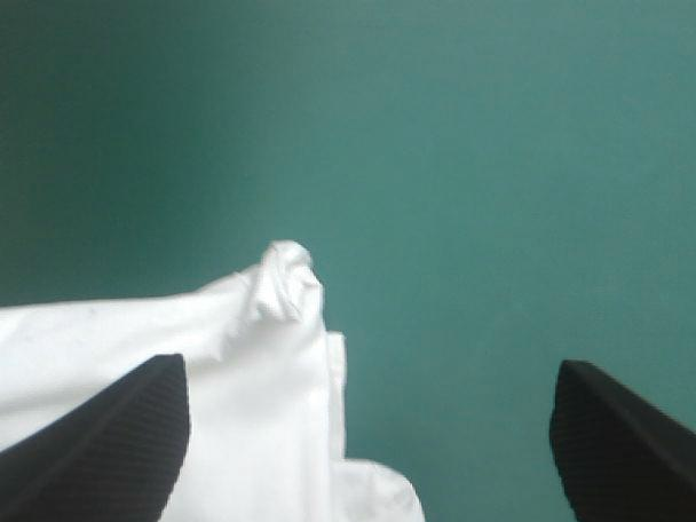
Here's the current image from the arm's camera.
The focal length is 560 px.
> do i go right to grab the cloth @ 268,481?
No
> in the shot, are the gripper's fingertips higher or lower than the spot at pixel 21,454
Higher
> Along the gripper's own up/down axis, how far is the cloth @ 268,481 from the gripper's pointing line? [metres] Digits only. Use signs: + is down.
0.116
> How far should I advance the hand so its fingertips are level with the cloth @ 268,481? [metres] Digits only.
0.100
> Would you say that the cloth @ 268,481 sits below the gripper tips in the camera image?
Yes
